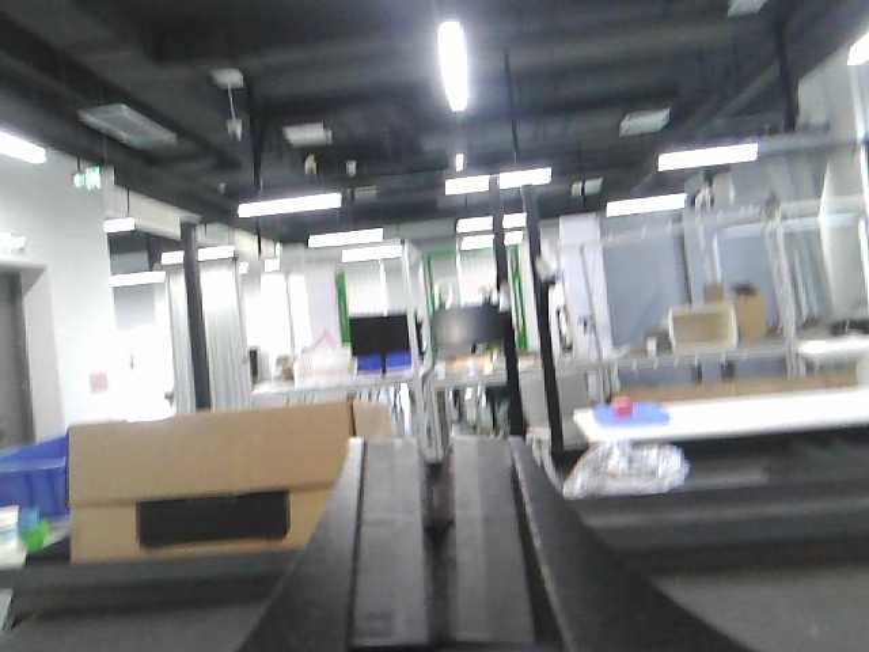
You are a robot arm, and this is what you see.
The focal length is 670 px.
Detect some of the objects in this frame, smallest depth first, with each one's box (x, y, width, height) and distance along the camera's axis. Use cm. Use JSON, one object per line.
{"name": "brown cardboard box", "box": [69, 401, 284, 161], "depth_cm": 101.9}
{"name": "clear plastic bag", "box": [562, 441, 128, 58], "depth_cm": 158.1}
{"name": "white table", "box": [573, 387, 296, 56], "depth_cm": 205.9}
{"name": "blue tray", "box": [593, 402, 78, 26], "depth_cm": 214.9}
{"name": "red object", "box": [611, 397, 22, 21], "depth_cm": 216.2}

